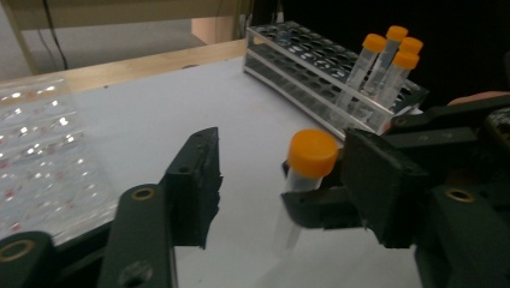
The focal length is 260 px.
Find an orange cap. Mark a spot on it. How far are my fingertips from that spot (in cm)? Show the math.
Where the fingertips would meet: at (278, 158), depth ≈ 11.2 cm
Orange cap: at (314, 147), depth ≈ 11.3 cm
Forward = object depth - fingertip depth = 11.3 - 11.2 = 0.1 cm
Right of the fingertips ≈ 1.6 cm
Down from the fingertips ≈ -0.5 cm
Straight-line distance = √(forward² + right² + down²) = √(0.1² + 1.6² + (-0.5)²) = 1.7 cm
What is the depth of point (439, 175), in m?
0.138
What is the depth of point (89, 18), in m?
1.237
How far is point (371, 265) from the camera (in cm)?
22.0
